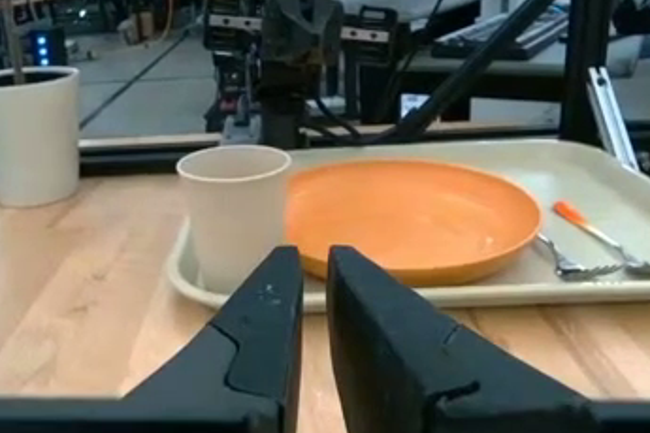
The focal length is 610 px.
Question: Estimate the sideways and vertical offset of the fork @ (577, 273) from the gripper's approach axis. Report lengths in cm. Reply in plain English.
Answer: In the gripper frame, pointing the fingers straight at the fork @ (577, 273) calls for a shift of 23.1 centimetres right and 17.2 centimetres down.

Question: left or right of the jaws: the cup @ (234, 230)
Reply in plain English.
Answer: Measured against the claw, the cup @ (234, 230) lies left.

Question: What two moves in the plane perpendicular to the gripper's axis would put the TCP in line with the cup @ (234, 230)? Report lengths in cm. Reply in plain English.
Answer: The alignment correction needed for the cup @ (234, 230) in the gripper's frame is 2.7 centimetres left and 12.4 centimetres down.

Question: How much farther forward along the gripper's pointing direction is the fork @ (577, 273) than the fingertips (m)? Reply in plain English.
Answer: The remaining forward travel before the fingers are even with the fork @ (577, 273) is 0.313 metres.

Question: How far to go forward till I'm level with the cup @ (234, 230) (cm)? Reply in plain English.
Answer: The fingertips would come level with the cup @ (234, 230) after a forward move of 28.8 centimetres.

